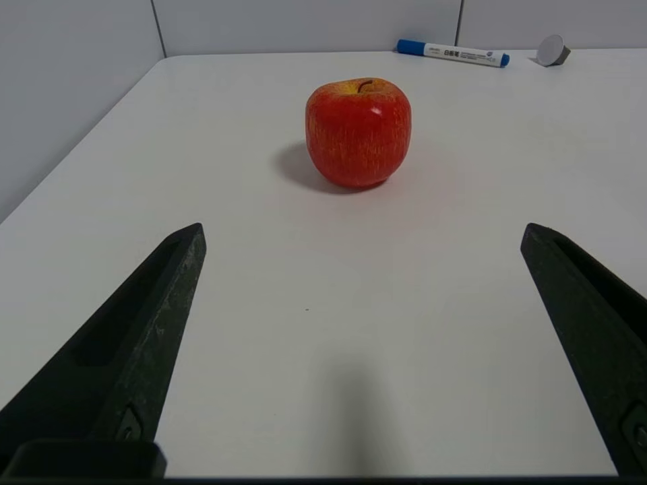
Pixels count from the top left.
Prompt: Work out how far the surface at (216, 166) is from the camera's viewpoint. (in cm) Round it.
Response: 39 cm.

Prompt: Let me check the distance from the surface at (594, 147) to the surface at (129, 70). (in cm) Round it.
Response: 52 cm.

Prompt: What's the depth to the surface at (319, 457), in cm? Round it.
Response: 21 cm.

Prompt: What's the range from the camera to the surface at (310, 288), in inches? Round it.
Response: 11 in.

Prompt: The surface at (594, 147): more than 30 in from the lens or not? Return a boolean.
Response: False

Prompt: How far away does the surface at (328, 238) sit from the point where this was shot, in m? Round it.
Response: 0.32 m.

